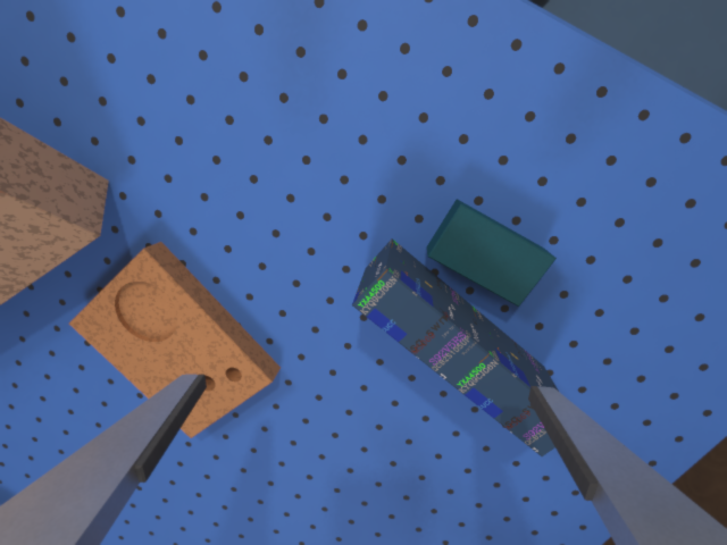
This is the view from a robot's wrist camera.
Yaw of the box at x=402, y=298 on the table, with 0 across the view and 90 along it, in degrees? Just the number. 39
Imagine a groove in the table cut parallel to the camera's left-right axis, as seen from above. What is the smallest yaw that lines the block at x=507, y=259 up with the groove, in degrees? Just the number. 28
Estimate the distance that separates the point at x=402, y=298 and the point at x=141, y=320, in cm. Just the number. 14.9
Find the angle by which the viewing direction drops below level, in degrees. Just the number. 70
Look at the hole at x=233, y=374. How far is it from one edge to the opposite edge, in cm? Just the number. 0.9
